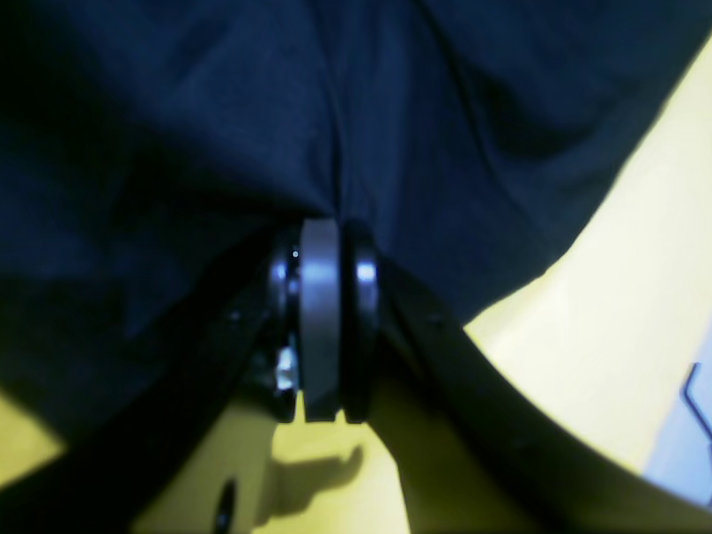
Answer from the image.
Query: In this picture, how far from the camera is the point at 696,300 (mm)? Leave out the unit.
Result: 382
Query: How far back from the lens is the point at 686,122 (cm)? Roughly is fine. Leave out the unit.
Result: 32
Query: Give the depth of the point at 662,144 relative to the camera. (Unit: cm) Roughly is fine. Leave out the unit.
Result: 30
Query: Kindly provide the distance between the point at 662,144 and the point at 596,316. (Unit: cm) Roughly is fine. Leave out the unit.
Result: 11
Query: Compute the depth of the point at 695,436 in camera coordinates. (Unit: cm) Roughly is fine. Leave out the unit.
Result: 44
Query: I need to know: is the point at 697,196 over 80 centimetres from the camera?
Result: Nope
